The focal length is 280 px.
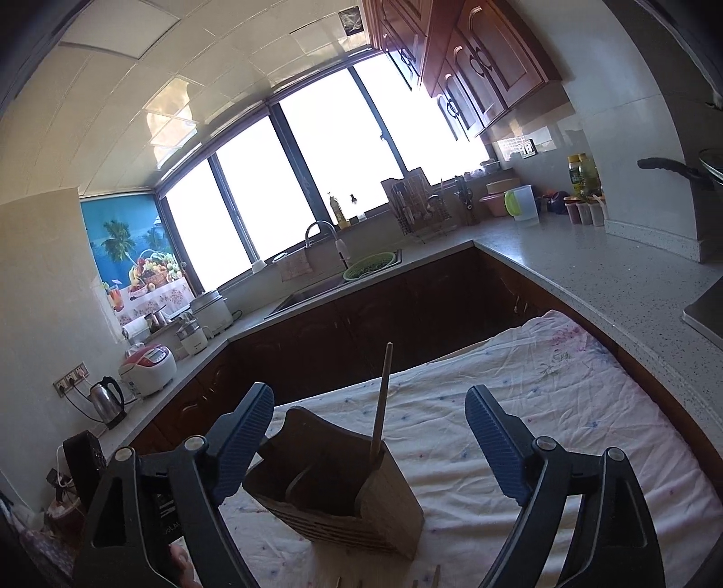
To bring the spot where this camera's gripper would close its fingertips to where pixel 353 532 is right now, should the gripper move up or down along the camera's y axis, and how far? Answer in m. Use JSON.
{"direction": "down", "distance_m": 0.158}

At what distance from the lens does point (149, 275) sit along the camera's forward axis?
1.69m

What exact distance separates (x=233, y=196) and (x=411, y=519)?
2345 mm

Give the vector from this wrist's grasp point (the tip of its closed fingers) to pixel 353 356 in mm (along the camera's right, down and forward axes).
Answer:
(-72, 201, 1300)

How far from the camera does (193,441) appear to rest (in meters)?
0.07

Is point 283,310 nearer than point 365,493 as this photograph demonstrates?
No

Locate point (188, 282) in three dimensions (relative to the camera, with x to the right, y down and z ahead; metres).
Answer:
(-1.600, -0.248, 2.119)

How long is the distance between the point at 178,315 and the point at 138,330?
526 mm

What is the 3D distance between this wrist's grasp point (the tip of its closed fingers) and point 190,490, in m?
0.09

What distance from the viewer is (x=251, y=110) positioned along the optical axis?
160.6cm

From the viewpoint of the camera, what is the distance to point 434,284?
49.11 inches

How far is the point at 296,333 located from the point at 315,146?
4.418ft

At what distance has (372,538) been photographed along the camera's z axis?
184 mm

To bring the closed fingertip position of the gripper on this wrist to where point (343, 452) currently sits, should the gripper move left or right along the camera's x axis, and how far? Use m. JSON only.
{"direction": "left", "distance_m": 0.022}

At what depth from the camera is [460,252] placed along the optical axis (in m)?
1.18

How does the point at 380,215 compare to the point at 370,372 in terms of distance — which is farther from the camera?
the point at 380,215

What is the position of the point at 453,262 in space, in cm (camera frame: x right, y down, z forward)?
(38.7, -21.5, 119.9)

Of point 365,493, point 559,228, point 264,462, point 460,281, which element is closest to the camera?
point 365,493

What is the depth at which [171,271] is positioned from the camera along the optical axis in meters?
1.94

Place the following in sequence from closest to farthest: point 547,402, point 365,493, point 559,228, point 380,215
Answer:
point 365,493, point 547,402, point 559,228, point 380,215

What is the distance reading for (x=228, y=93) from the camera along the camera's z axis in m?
1.30

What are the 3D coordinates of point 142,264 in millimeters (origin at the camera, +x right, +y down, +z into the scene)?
(-1762, -362, 1635)

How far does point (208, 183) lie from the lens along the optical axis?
6.208ft

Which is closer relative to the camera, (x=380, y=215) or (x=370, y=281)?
(x=370, y=281)

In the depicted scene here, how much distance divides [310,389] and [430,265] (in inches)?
37.29

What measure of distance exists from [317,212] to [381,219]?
511 mm

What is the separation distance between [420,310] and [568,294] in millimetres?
885
